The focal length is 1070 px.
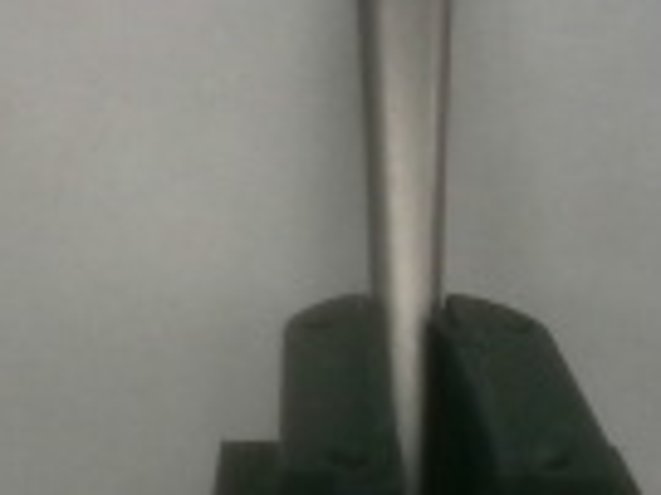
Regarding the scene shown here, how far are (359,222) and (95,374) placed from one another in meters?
0.036

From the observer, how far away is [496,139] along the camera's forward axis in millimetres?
126

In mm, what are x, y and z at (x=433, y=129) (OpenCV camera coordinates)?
(11, -12, 114)

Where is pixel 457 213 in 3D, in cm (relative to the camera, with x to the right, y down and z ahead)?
(1.4, -0.4, 12.3)

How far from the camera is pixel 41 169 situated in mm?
127

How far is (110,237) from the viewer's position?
126 millimetres

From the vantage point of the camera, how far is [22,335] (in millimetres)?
125

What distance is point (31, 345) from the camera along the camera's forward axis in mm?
124

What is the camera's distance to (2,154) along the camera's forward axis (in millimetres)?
127

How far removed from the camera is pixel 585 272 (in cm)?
12.4

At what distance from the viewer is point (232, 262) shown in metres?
0.125

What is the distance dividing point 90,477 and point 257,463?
0.146ft

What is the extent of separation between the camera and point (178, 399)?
0.123 metres

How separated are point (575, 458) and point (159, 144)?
0.230ft

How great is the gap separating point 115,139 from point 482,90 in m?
0.044

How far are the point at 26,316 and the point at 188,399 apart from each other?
0.022 metres

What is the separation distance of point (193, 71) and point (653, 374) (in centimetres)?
6.4

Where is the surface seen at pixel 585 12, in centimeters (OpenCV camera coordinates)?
(3.0, -2.7, 12.7)
